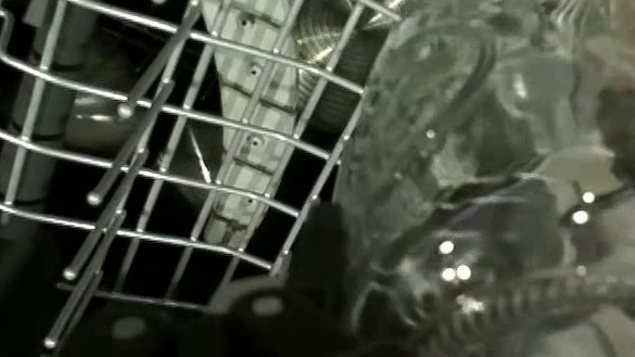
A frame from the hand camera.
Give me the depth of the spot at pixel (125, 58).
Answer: Around 388 mm.
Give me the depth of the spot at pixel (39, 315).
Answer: Around 424 mm.
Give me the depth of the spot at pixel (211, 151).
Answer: Around 424 mm.
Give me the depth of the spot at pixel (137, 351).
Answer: Around 109 mm.
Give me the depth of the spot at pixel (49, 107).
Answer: Around 370 mm.
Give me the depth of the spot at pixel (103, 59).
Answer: Around 386 mm.
